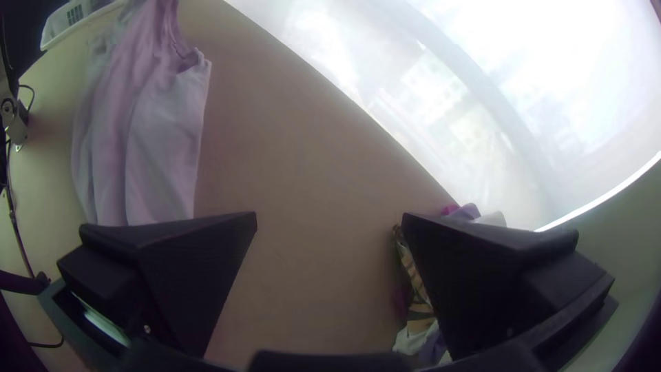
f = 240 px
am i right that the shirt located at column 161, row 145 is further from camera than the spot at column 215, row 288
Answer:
Yes
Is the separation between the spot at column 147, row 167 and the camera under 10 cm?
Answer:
No
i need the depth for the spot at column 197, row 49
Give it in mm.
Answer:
411 mm
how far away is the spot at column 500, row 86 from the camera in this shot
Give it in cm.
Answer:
48.4 cm
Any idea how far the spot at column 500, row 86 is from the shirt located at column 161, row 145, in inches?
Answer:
28.9 in
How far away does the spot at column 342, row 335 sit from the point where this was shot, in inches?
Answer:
11.2 in
